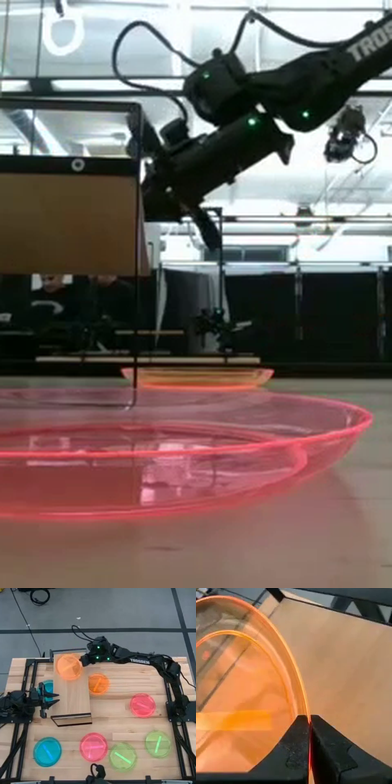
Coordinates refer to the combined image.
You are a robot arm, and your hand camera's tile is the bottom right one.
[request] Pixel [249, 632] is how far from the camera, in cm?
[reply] approx. 15.2cm
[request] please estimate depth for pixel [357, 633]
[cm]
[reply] approx. 15.9cm
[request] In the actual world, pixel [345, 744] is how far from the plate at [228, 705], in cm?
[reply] approx. 11.0cm
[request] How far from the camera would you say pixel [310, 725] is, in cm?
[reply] approx. 9.5cm
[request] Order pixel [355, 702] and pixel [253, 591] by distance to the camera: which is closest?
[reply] pixel [355, 702]
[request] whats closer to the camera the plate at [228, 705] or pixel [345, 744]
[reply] pixel [345, 744]
